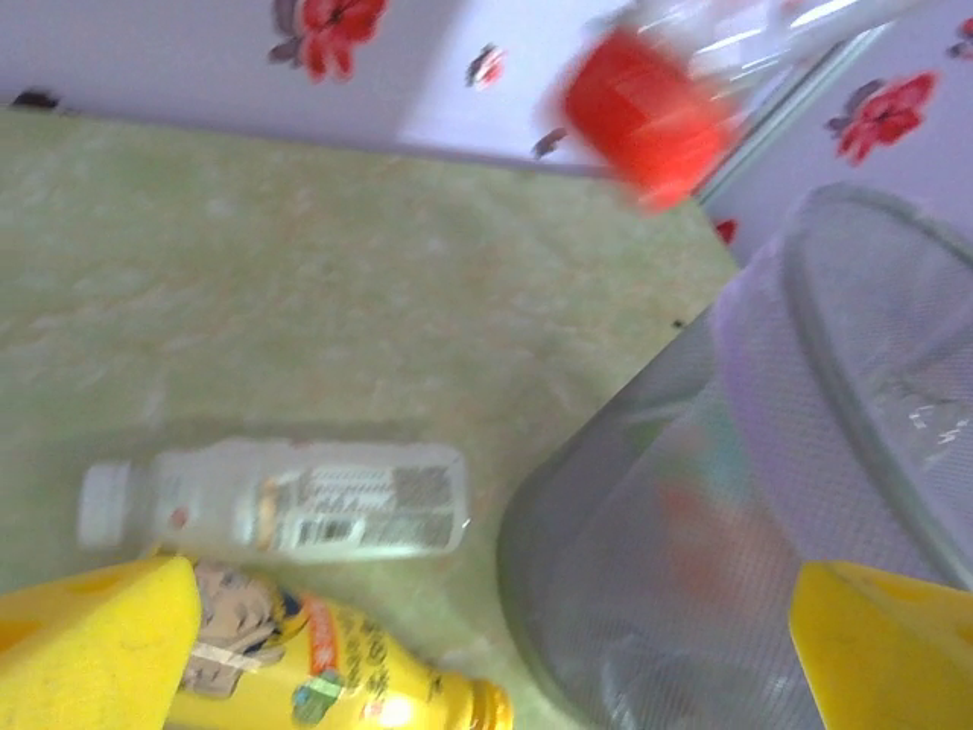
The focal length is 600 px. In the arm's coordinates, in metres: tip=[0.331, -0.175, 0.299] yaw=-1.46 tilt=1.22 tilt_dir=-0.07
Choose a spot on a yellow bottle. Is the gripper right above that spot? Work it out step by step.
Yellow bottle: at (282, 660)
Going straight down, the gripper lands at: (258, 719)
Offset right in the image ≈ 0.003 m
Offset up in the image ≈ 0.021 m
Image right, in the arm's axes = (cos(yaw), sin(yaw)) = (cos(-1.46), sin(-1.46)) = (0.111, -0.994)
Image up, in the arm's axes = (-sin(yaw), cos(yaw)) = (0.994, 0.111)
Move = offset right × image right + offset up × image up = 0.003 × (0.111, -0.994) + 0.021 × (0.994, 0.111) = (0.021, -0.001) m
Goal = tip + move = (0.331, -0.175) + (0.021, -0.001) = (0.352, -0.176) m
Length of the move = √(0.021² + (-0.001)²) = 0.021 m
Lined up (within 0.02 m)? 0.021 ≥ 0.02, so no
